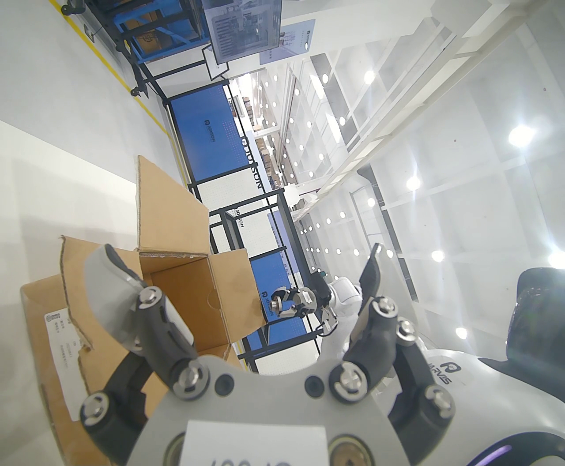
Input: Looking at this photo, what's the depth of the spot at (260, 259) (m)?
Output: Around 3.32 metres.
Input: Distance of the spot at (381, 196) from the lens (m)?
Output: Around 5.42 metres.
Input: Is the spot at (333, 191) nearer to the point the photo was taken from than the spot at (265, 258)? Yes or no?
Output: No.
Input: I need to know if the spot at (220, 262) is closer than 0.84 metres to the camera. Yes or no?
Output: Yes.
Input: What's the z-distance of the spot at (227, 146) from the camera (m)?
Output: Around 3.58 metres.
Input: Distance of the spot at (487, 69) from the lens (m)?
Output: Around 2.86 metres.
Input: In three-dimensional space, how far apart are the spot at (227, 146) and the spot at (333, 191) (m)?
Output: Around 4.06 metres.
